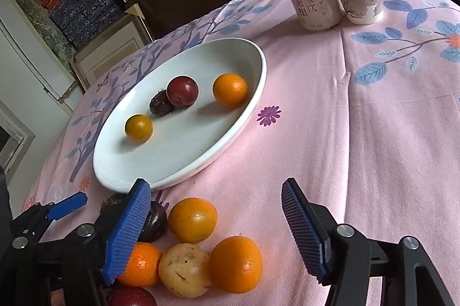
Edge to edge, how wide is the red fruit at column 181, row 89 in centimeters? A rough figure will do.
4
Which of the orange at column 236, row 263 or the red fruit at column 181, row 89 is the shorter distance from the camera?
orange
Length of the straight line joining the plate at column 190, row 137 and the orange at column 236, row 263 in centimeters? A rough figure will do.
16
